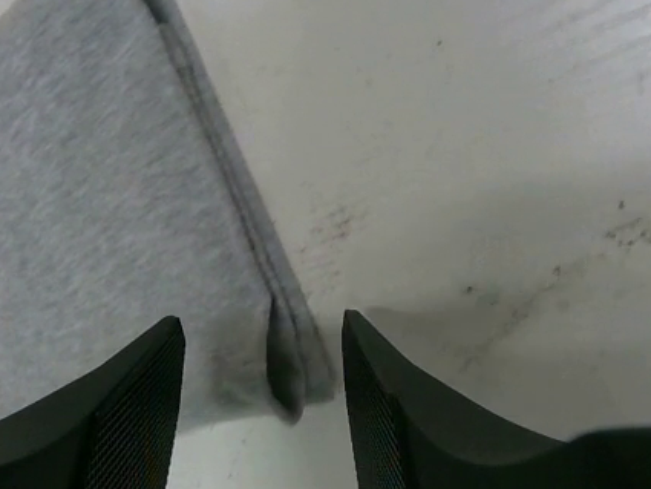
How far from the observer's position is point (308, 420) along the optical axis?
0.577 feet

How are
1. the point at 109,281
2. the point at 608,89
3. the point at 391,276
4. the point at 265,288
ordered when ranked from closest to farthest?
the point at 608,89 → the point at 391,276 → the point at 265,288 → the point at 109,281

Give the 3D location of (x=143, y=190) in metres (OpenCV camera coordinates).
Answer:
(-0.059, -0.017, 0.193)

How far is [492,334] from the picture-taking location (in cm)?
14.2

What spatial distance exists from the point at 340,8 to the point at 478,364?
0.090 metres

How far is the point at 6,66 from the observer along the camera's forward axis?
21.8cm

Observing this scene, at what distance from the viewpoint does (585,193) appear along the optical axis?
12.5 cm

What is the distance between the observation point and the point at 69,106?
20.3cm

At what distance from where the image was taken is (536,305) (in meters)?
0.135

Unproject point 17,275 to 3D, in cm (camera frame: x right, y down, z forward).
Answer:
(-12.9, 1.3, 24.2)

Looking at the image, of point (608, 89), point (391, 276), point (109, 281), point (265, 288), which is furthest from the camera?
point (109, 281)

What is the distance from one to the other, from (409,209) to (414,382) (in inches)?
2.21

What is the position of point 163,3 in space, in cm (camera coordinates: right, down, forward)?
(-4.7, -7.0, 17.3)

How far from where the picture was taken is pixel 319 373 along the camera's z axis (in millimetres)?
170

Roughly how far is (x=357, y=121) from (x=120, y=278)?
10.8 cm

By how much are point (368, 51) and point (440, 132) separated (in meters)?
0.026

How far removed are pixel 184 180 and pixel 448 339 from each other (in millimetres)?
91

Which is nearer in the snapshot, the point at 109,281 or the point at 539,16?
the point at 539,16

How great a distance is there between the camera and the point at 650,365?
0.412 feet

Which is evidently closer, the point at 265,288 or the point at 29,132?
the point at 265,288

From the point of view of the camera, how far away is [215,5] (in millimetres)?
163

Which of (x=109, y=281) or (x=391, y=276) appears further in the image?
(x=109, y=281)

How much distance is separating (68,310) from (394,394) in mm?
175
